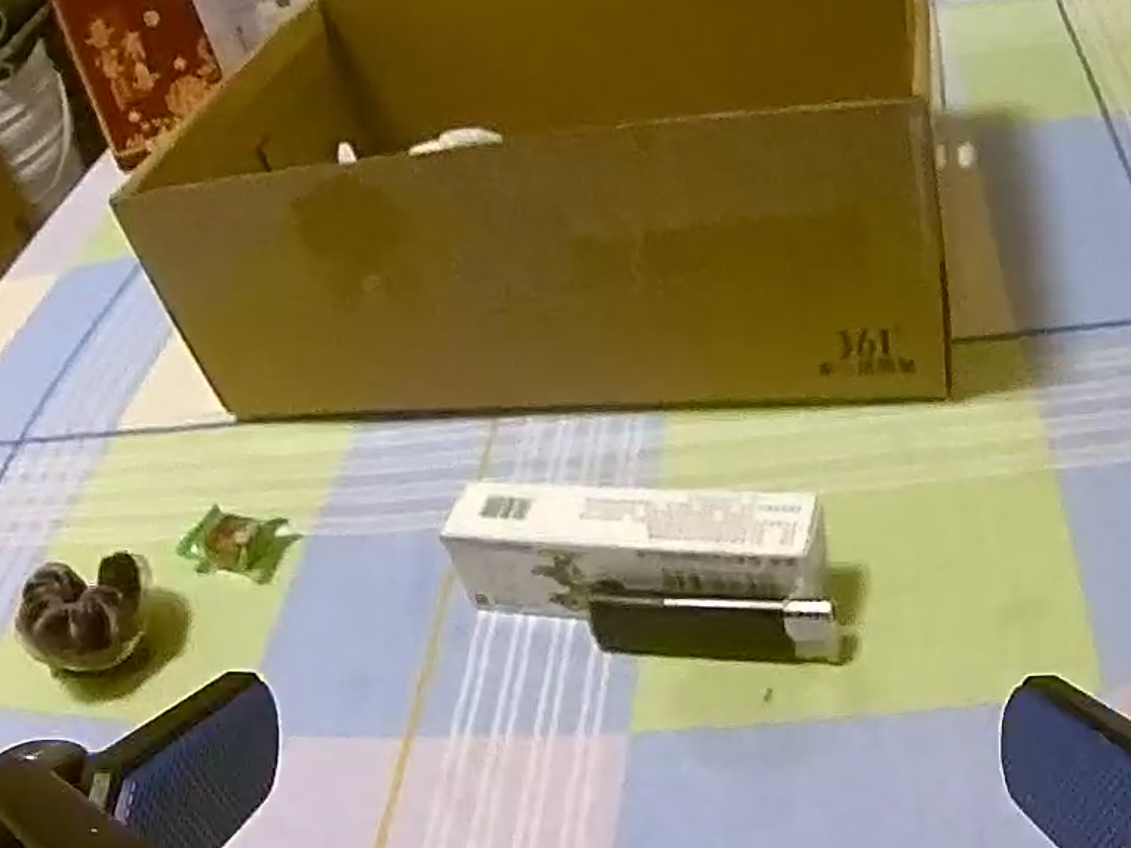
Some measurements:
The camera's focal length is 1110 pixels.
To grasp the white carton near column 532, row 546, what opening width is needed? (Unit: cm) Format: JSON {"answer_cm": 3.4}
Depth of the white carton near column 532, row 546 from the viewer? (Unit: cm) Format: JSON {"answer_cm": 36.2}
